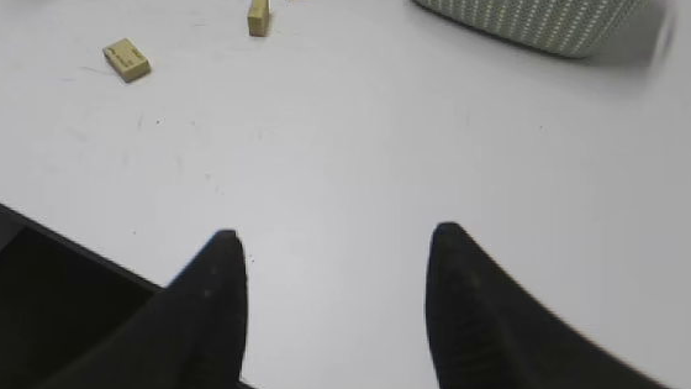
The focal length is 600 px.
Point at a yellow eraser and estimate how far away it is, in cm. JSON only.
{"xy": [122, 54], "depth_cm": 45.5}
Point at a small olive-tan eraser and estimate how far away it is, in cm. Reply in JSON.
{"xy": [259, 8], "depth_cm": 48.2}
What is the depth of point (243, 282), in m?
0.114
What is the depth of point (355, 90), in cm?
45.8
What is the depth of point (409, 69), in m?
0.474
